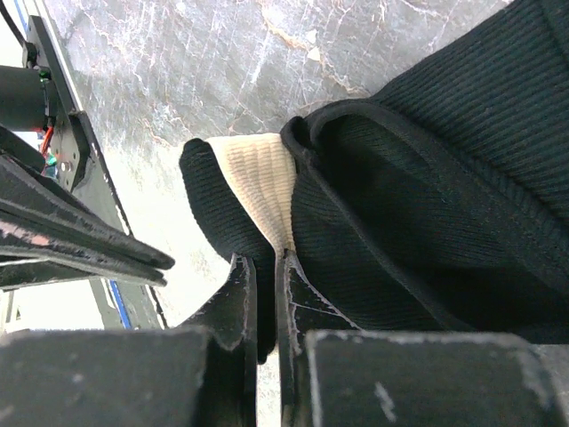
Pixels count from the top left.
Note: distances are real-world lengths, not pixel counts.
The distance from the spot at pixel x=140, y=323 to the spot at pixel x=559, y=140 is 30.2 cm.
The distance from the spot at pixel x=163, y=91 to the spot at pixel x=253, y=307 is 19.2 cm.
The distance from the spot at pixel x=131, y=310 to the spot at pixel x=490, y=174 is 29.8 cm.
